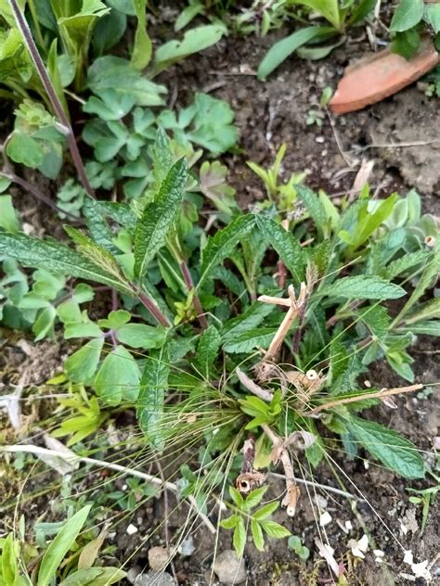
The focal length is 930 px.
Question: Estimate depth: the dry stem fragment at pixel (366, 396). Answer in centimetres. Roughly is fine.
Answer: 52 centimetres

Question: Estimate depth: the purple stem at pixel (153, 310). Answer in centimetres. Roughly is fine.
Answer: 57 centimetres

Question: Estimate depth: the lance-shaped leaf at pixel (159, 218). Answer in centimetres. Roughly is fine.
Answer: 52 centimetres

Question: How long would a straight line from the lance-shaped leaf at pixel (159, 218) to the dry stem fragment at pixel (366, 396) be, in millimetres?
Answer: 153 millimetres

